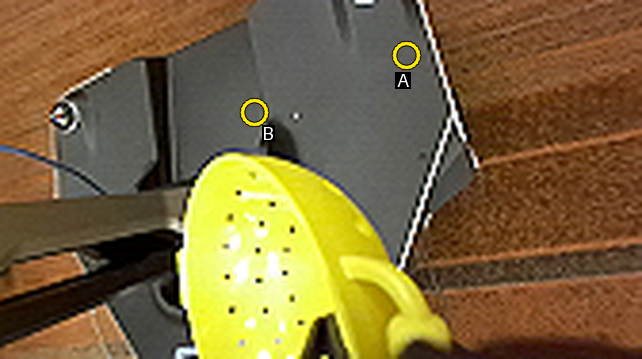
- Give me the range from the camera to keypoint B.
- Roughly 51.5 cm from the viewpoint.
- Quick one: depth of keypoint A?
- That's 41.2 cm.
